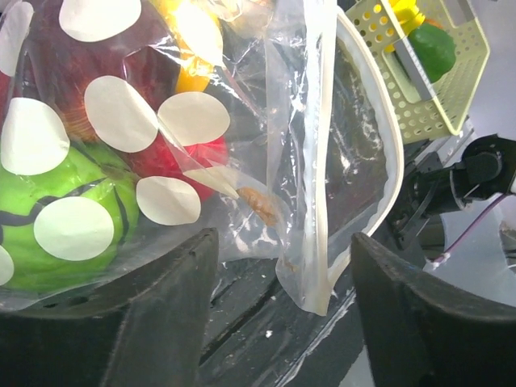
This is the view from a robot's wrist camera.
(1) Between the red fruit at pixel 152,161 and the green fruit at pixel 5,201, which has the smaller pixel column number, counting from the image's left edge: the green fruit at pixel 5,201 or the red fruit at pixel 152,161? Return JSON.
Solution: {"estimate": "the green fruit"}
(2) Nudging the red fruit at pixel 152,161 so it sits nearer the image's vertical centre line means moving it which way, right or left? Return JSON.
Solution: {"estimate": "right"}
